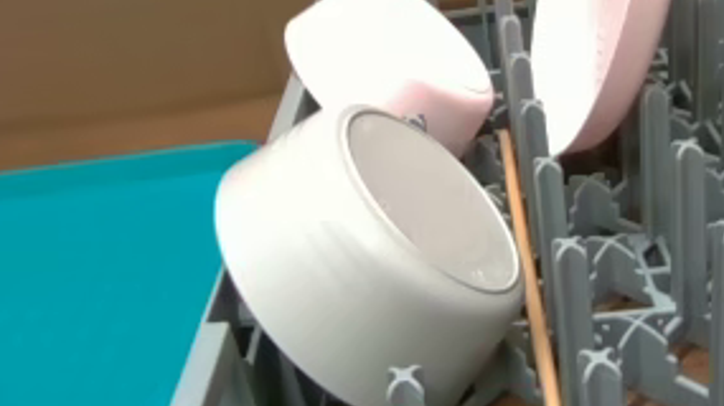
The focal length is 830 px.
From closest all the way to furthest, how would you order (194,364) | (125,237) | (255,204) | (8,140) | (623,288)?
(194,364)
(255,204)
(623,288)
(125,237)
(8,140)

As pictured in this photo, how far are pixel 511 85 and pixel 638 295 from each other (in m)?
0.13

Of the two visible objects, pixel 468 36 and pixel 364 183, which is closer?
pixel 364 183

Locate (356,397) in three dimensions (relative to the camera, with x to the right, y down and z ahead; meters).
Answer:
(-0.001, 0.058, 0.260)

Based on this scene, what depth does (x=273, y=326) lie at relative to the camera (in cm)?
25.4

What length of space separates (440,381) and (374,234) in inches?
2.14

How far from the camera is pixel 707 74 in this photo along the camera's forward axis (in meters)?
0.47

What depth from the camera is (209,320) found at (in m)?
0.26

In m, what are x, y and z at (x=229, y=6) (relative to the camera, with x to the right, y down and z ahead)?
(-0.099, -0.149, 0.612)

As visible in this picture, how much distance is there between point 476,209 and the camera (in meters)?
0.30

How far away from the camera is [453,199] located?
0.30m

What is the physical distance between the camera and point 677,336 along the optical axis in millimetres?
335

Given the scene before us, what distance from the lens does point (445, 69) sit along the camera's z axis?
40.2 centimetres

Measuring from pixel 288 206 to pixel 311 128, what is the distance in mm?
35

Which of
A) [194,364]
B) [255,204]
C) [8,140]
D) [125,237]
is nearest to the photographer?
[194,364]

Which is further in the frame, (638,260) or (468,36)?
(468,36)

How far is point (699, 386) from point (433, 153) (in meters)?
0.13

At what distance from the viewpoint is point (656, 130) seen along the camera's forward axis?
362mm

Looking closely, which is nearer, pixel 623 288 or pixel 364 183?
pixel 364 183

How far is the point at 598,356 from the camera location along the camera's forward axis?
0.729 feet

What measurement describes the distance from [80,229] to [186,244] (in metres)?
0.09

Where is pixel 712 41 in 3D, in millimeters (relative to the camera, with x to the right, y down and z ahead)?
(209, -96, 478)

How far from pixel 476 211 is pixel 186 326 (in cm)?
18.2
